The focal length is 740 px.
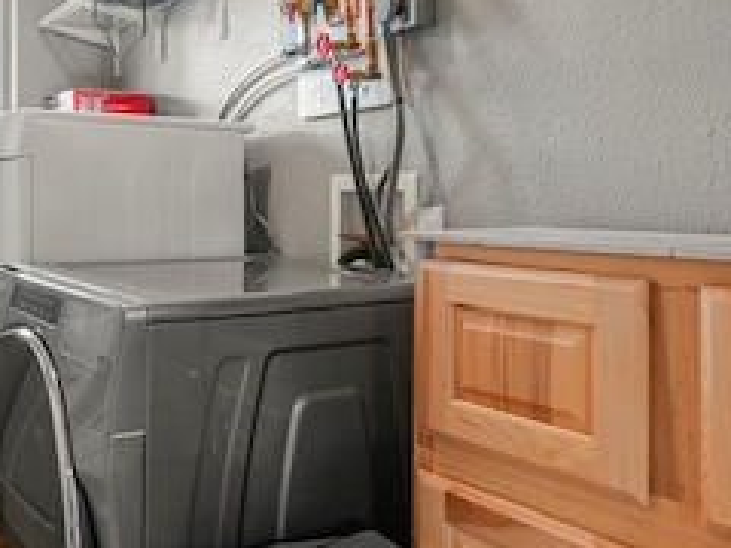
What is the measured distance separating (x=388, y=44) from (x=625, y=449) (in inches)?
42.3

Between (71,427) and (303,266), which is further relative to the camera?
(303,266)

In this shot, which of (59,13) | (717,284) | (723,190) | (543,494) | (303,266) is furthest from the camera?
(59,13)

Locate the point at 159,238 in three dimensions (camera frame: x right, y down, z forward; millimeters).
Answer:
(-522, -91, 1764)

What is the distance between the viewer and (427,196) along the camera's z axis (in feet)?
5.30

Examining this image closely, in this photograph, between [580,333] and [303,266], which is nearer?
[580,333]

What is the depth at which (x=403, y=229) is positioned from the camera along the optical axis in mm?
1647

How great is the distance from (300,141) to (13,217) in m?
0.78

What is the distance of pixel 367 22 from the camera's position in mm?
1639

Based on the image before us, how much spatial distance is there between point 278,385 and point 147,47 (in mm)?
1977

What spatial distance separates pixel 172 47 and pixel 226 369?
180 centimetres

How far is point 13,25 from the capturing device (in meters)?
2.63

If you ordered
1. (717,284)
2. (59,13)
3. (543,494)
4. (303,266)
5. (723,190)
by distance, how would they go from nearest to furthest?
(717,284)
(543,494)
(723,190)
(303,266)
(59,13)

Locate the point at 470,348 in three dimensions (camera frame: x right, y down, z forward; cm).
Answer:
(12, 9, 102)

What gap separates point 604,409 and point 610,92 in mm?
651

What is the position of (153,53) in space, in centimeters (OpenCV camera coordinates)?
(-81, -84, 262)

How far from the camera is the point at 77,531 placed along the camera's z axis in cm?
101

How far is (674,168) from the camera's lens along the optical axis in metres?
1.26

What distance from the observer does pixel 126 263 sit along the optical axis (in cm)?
166

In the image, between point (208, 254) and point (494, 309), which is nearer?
point (494, 309)

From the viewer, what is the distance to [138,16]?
2.66 metres

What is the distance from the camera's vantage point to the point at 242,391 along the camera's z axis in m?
1.09

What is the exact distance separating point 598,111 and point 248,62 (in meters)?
1.15
